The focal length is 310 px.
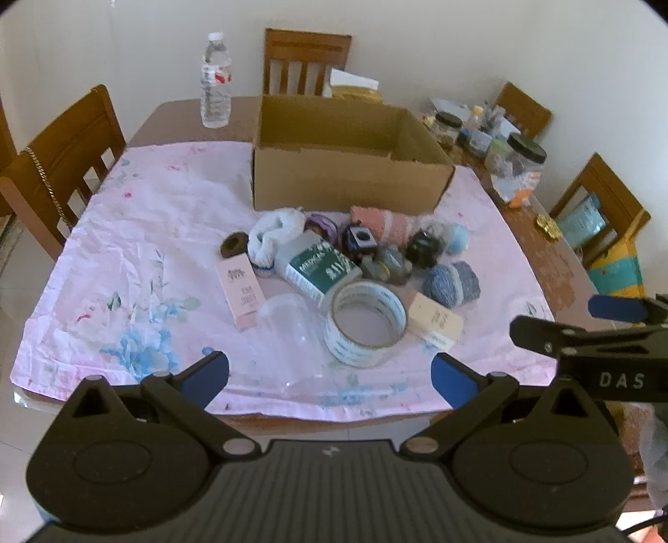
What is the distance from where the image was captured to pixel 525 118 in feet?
3.835

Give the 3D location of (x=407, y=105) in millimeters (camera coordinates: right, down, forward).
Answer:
(404, -926, 1421)

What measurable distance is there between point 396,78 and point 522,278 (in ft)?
4.323

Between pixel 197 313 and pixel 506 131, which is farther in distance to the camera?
pixel 506 131

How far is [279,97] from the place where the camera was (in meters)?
0.489

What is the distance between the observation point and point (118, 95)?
1091 millimetres

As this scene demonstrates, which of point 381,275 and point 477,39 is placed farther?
point 477,39

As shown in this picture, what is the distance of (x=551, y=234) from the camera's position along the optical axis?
0.543m

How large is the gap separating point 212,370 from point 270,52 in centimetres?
146.1

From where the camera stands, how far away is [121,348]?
278mm

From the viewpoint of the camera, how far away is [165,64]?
105.3 centimetres

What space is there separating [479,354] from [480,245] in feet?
0.690

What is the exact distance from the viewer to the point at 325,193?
16.97 inches

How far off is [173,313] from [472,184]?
0.614 meters

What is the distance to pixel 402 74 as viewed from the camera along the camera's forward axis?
4.188 ft

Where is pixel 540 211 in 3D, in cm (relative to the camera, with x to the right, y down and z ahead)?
(50.8, -16.8, 61.5)

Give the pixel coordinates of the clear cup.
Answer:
(292, 334)

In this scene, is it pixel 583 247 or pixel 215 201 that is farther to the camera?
pixel 583 247
